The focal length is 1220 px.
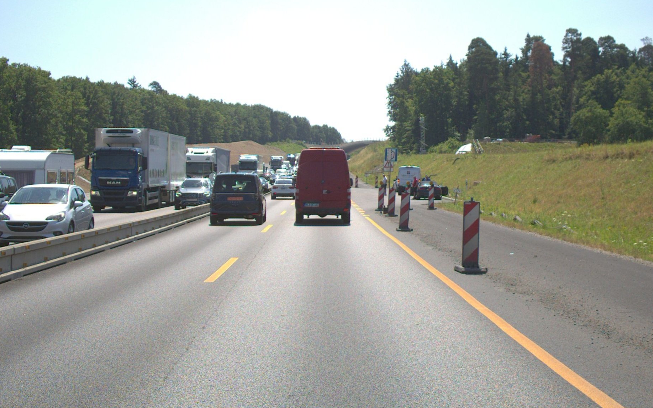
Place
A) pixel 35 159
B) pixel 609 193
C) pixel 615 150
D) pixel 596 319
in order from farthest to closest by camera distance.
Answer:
1. pixel 615 150
2. pixel 609 193
3. pixel 35 159
4. pixel 596 319

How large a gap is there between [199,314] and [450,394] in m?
5.71

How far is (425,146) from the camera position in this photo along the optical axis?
55626 mm

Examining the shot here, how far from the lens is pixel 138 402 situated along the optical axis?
8509mm

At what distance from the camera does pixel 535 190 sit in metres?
65.4

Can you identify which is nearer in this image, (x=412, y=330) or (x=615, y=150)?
(x=412, y=330)

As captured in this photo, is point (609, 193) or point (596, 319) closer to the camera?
point (596, 319)

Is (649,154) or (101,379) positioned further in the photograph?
(649,154)

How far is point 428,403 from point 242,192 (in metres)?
32.8

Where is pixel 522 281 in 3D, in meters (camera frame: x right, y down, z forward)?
(3.06, 1.20, 19.02)

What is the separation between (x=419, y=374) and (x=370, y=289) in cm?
754

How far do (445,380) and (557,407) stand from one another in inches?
47.8

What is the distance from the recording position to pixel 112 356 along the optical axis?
10700 millimetres

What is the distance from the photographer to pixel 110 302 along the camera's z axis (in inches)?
606

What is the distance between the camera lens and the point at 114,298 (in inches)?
626

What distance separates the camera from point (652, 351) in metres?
11.3

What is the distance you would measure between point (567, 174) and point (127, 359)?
54.6 meters

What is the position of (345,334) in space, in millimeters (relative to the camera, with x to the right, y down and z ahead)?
(192, 1311, 12292)

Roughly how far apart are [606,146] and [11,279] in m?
49.2

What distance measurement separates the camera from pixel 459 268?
72.0 ft

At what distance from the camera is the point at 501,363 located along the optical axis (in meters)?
10.5

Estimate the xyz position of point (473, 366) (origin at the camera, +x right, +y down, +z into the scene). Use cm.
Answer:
(124, 137, 1032)

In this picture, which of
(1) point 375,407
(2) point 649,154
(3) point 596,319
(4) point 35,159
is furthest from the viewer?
(2) point 649,154
